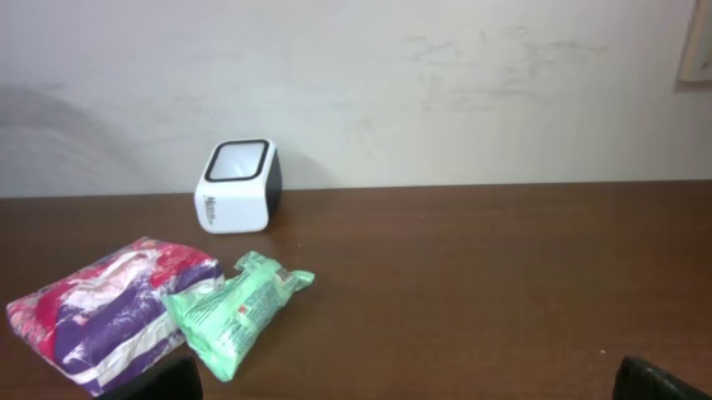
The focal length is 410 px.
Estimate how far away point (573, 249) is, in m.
0.458
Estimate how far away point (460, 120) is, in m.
0.588
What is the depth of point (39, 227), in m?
0.583
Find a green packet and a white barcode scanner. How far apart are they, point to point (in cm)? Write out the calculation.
Green packet: at (221, 316), depth ≈ 32.1 cm
White barcode scanner: at (237, 191), depth ≈ 50.8 cm
Offset in the image plane ≈ 13.0 cm
Depth offset = 50.8 − 32.1 = 18.7 cm
Distance = √(offset in the image plane² + depth offset²) = √(13.0² + 18.7²) = 22.8 cm
